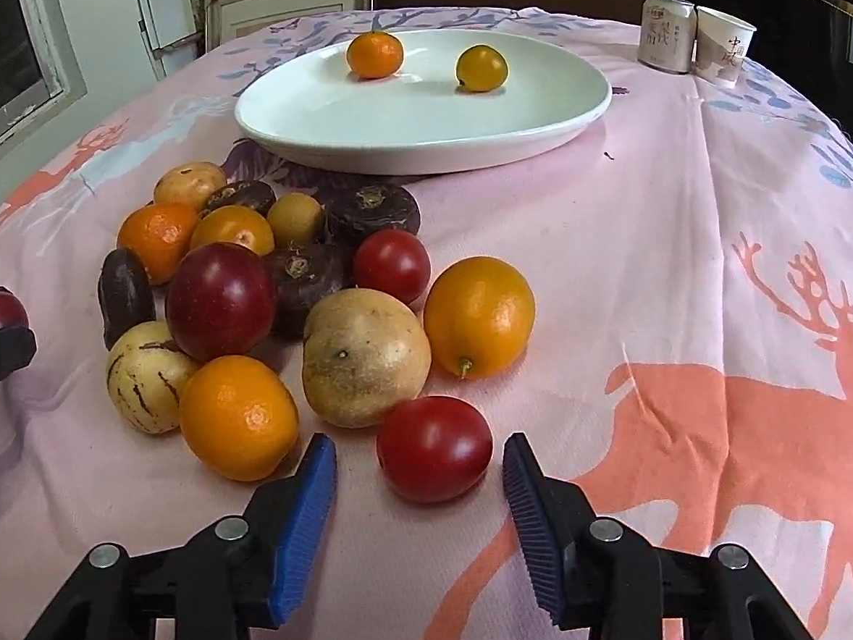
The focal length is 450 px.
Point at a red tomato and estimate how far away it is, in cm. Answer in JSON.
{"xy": [433, 449], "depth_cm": 10.9}
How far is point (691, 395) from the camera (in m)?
0.133
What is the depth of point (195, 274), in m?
0.125
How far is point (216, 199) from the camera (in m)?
0.207
